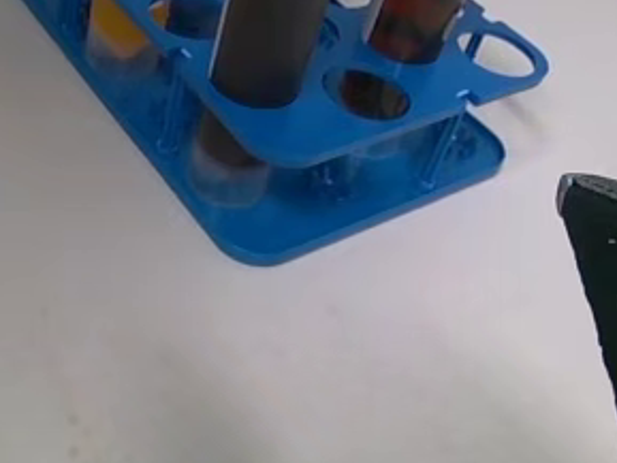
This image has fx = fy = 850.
Work out how far the surface at [252, 120] is from the surface at [148, 297]. -> 2.3 in
What's the distance from my viewpoint to the surface at [148, 297]? -> 9.3 in
Need to know how much deeper the surface at [252, 120] is than the surface at [603, 289]. -> 5.6 in
Of the surface at [16, 444] and the surface at [331, 208], which sits deeper in the scene? -> the surface at [331, 208]
